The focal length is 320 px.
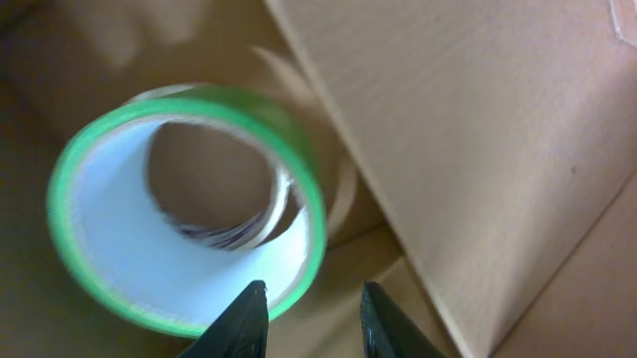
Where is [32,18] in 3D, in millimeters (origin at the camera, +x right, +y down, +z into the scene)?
(-131, -74, 148)

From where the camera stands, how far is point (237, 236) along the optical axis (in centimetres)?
17.9

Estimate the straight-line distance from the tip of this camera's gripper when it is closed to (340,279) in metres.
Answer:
0.08

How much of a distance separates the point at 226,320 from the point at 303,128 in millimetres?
113

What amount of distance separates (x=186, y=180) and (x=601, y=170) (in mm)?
186

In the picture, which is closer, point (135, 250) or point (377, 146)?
point (377, 146)

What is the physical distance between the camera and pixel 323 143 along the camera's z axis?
172mm

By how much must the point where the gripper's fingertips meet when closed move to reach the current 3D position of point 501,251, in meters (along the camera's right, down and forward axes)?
(0.056, -0.013, 0.002)

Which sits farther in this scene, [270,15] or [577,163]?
[270,15]

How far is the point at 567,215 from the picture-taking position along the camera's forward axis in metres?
0.11

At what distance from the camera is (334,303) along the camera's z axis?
0.518ft

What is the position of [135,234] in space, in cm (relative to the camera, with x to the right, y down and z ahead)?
(-8.0, 2.5, 14.3)

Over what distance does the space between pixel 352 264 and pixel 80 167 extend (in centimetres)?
13.2

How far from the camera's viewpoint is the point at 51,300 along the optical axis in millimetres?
125

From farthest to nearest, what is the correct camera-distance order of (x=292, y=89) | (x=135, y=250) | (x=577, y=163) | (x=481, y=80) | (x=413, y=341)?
(x=292, y=89)
(x=135, y=250)
(x=577, y=163)
(x=481, y=80)
(x=413, y=341)

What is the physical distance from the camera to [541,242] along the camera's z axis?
0.11 m

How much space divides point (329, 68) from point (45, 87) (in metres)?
0.17

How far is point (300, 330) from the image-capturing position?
0.15 meters

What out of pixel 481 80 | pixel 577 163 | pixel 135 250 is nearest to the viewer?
pixel 481 80

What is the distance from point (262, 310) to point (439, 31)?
0.08m

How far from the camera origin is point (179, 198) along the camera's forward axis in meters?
0.18

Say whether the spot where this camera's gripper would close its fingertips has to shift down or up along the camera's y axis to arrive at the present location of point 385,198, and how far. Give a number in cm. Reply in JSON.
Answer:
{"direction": "up", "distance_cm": 3.0}

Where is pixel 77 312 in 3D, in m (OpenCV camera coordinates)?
(-0.098, 0.056, 0.132)

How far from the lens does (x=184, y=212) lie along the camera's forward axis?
18.3 cm

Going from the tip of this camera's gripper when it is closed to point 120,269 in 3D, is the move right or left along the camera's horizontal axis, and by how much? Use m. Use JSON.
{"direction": "left", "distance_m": 0.074}

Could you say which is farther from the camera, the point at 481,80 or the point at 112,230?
the point at 112,230

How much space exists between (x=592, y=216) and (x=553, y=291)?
0.03 meters
